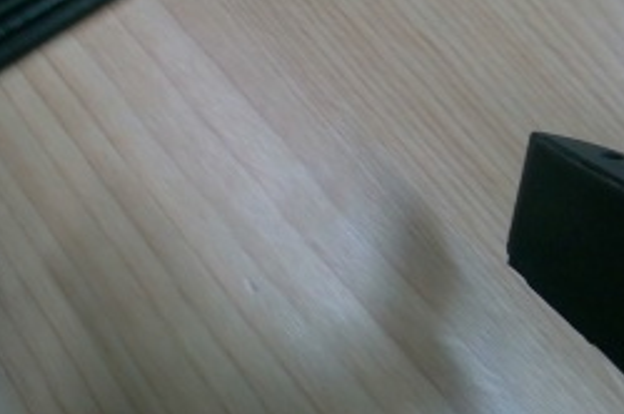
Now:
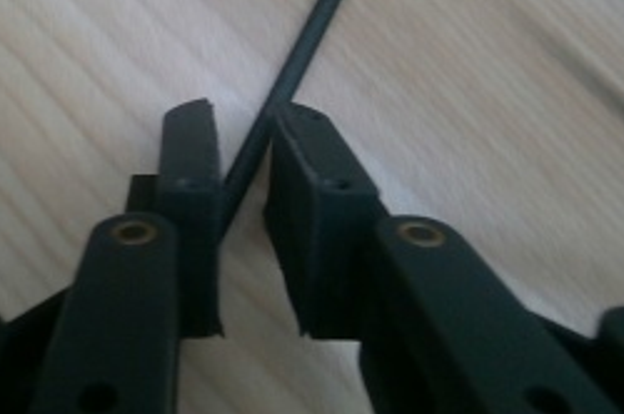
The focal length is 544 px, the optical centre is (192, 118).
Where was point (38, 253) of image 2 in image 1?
out of view
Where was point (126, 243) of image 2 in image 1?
on the gripper
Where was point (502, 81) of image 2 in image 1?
out of view
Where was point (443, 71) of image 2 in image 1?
out of view
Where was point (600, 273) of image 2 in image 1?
out of view
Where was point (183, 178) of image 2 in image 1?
on the gripper
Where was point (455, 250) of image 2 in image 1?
on the gripper
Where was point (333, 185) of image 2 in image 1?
on the gripper
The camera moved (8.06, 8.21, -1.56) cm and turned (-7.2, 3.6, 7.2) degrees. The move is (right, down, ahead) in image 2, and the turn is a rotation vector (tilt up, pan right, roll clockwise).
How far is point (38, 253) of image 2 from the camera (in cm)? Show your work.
Same point in image 1: out of view, so can't triangulate
Depth by eye ≈ 10.8 cm
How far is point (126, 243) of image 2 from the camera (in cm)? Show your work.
Same point in image 1: it moves with the camera, so can't triangulate
Depth by eye ≈ 6.8 cm
